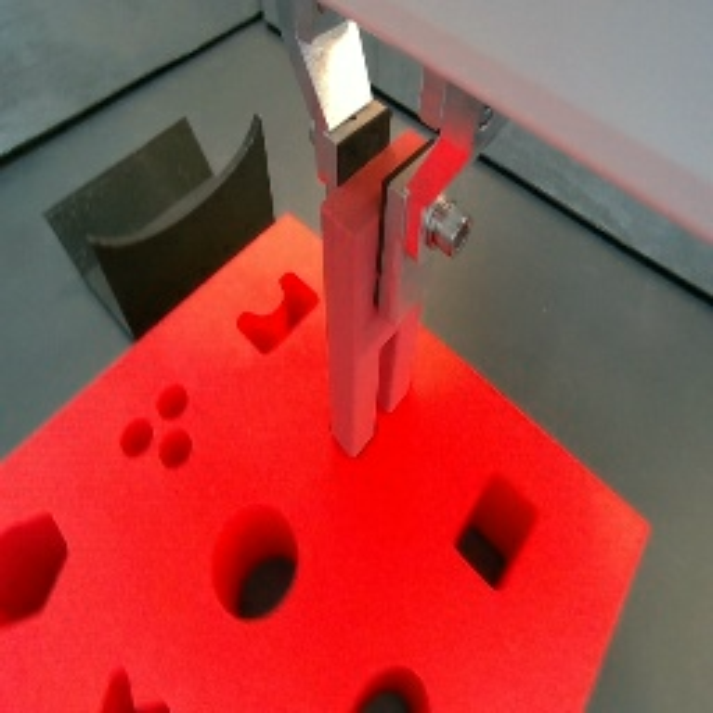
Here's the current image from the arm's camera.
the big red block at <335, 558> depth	7.0 in.
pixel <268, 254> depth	10.1 in.
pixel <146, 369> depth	8.7 in.
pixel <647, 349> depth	11.3 in.
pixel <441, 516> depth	7.3 in.
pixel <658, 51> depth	2.3 in.
